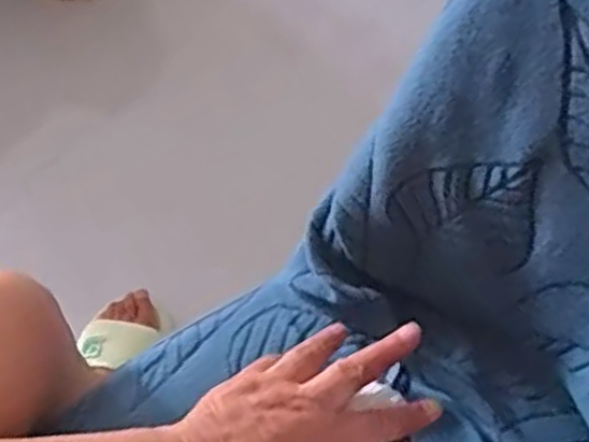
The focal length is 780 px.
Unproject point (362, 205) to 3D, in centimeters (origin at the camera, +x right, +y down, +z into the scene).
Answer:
(4.3, -1.1, 55.2)

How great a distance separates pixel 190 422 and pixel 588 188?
24.5 centimetres

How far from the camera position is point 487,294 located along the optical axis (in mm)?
552

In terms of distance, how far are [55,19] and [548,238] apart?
1427mm

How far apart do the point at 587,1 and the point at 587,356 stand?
0.23 metres

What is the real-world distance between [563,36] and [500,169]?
0.299 ft

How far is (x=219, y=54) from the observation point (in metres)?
2.10

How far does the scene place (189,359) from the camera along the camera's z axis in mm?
563

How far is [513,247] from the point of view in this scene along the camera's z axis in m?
0.51

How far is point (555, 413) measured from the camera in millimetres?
563

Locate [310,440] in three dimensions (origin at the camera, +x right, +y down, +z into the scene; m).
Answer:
(0.005, 0.117, 0.439)

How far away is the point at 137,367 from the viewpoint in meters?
0.55

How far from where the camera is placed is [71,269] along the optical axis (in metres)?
2.02

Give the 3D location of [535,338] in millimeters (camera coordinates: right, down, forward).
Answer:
(153, 75, 555)

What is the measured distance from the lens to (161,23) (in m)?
1.86

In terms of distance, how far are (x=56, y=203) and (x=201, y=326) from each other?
146.6 cm

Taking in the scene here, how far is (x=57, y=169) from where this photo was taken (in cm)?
190.0
